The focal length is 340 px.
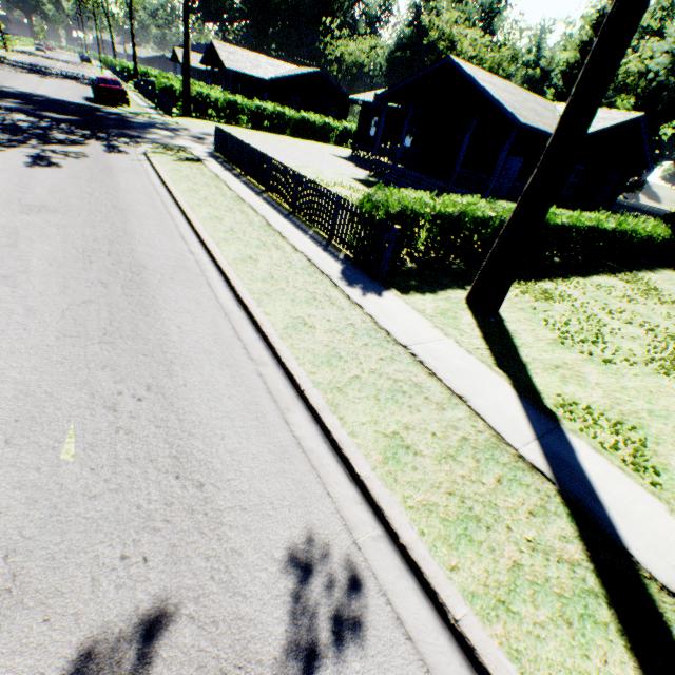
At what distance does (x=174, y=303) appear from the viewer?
5551 millimetres

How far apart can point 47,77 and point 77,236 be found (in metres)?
41.8

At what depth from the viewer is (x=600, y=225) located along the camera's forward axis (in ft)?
45.5

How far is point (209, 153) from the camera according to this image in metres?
16.9

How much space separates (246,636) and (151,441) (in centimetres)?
194

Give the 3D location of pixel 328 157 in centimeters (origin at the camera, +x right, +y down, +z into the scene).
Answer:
(-73, -1458, 2736)

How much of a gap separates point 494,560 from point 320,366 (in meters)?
2.91

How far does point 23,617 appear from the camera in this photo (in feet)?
7.20

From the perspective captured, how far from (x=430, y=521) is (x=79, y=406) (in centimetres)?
378

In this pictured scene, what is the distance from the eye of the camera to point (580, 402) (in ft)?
18.3

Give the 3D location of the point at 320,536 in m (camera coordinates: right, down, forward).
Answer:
(-0.16, 1.78, 3.02)

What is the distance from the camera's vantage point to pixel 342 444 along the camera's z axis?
3.76m

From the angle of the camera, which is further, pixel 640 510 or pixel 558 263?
pixel 558 263

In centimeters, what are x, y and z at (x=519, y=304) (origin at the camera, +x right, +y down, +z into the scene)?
(480, -88, 891)

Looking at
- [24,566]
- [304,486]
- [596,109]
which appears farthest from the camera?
[596,109]

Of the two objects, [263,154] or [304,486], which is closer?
[304,486]

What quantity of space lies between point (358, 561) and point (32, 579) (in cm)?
239

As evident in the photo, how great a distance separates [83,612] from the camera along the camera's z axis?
228 centimetres

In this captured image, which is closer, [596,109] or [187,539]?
[187,539]

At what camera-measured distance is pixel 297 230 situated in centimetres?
976

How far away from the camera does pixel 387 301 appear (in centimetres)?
711

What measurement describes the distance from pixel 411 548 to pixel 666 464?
4430mm

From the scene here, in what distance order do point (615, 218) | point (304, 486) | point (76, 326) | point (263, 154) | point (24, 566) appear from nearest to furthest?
1. point (24, 566)
2. point (304, 486)
3. point (76, 326)
4. point (263, 154)
5. point (615, 218)
